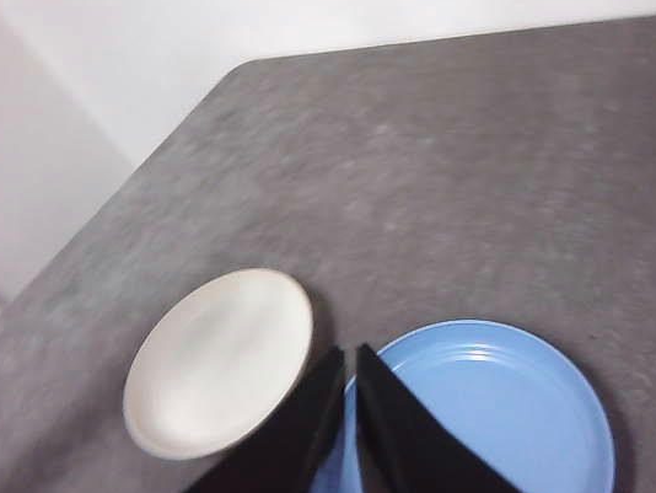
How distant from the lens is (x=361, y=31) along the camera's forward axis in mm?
856

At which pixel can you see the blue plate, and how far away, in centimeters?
[492, 418], 40.2 centimeters

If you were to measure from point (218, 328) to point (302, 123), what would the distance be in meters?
0.342

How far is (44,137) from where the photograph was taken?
1392 mm

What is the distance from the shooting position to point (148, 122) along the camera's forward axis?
4.535ft

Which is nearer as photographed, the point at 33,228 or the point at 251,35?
the point at 251,35

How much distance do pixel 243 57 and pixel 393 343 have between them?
75.2cm

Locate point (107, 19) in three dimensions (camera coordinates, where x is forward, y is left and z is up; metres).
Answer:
(1.123, 0.442, 0.458)

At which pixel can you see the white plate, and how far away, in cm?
(218, 359), 55.7 cm

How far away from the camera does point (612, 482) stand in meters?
0.327

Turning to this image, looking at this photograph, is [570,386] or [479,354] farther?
[479,354]

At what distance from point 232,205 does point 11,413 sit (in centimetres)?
34.1

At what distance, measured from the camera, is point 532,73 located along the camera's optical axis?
0.649m

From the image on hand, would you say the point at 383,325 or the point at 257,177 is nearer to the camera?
the point at 383,325

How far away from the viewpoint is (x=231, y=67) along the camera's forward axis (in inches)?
42.09

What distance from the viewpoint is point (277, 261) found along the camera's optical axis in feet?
2.037

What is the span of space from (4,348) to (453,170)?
60.1 cm

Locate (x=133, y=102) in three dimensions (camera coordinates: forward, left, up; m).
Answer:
(1.346, 0.468, 0.347)

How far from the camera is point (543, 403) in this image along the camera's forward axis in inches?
15.43
